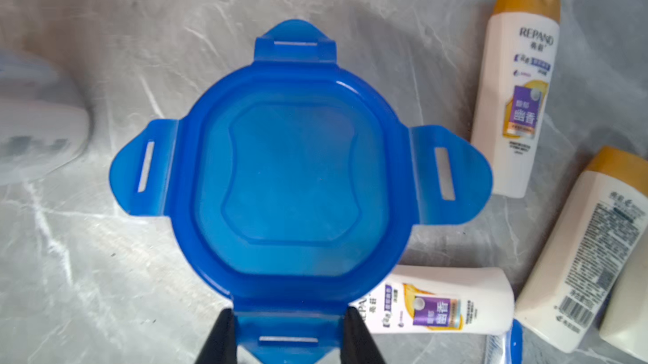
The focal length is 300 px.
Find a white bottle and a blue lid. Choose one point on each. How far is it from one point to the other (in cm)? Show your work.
White bottle: pixel (520, 47), depth ≈ 17.7 cm
Blue lid: pixel (291, 179), depth ≈ 10.0 cm
Difference across the image ≈ 15.1 cm
Depth difference = 17.7 − 10.0 = 7.7 cm
Straight-line distance = √(difference across the image² + depth difference²) = √(15.1² + 7.7²) = 16.9 cm
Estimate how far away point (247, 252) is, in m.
0.094
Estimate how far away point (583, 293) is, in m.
0.177
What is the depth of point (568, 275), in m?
0.180
